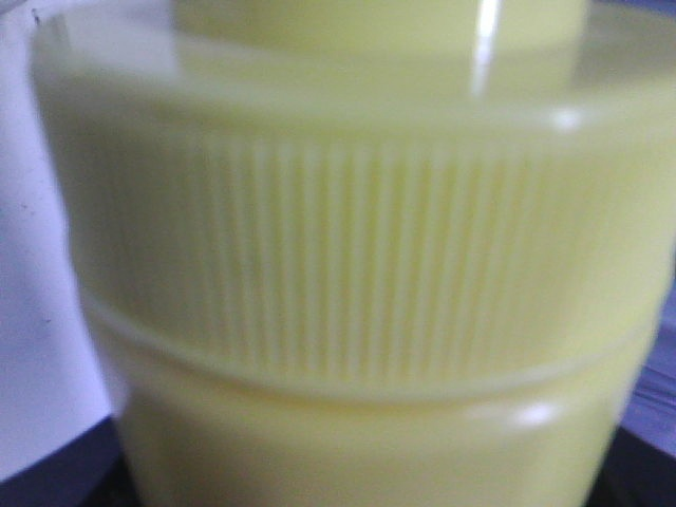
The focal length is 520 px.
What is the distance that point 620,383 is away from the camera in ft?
0.56

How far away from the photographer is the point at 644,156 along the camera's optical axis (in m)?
0.19

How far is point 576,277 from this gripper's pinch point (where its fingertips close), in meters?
0.08

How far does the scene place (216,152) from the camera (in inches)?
3.79

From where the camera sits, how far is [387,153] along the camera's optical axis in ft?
0.32

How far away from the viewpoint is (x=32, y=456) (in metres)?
0.26

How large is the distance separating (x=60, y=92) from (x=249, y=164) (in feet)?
0.23

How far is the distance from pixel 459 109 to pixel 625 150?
98 mm

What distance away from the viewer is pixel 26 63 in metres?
0.20

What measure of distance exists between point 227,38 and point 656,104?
0.15 m

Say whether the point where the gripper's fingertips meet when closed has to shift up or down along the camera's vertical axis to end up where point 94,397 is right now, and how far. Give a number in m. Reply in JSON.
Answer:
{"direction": "down", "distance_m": 0.052}

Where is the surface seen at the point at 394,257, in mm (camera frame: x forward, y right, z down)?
(81, 9, 2)

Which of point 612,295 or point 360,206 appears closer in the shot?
point 360,206

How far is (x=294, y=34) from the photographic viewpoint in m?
0.15

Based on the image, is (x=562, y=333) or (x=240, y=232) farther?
(x=562, y=333)

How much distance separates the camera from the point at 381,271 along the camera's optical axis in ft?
0.26

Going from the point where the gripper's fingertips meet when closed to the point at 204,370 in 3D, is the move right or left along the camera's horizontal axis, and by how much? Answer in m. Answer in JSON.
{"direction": "left", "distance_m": 0.023}

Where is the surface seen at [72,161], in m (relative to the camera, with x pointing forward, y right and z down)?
(0.119, -0.060, -0.018)

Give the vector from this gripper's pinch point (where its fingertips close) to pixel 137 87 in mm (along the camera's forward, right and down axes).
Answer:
(5, -49, -68)

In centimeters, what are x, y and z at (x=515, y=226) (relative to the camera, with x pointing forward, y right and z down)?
(10.7, 3.7, -0.3)

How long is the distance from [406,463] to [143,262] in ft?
0.18

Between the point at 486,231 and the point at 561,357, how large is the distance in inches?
2.37

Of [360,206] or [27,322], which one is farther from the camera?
[27,322]

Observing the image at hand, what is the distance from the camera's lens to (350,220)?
8.3 cm

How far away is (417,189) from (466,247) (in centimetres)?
1.4

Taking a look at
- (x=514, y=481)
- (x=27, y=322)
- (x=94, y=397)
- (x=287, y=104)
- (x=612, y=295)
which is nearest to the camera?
(x=514, y=481)

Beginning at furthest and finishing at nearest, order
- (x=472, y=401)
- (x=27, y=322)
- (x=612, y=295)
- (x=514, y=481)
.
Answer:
(x=27, y=322), (x=612, y=295), (x=472, y=401), (x=514, y=481)
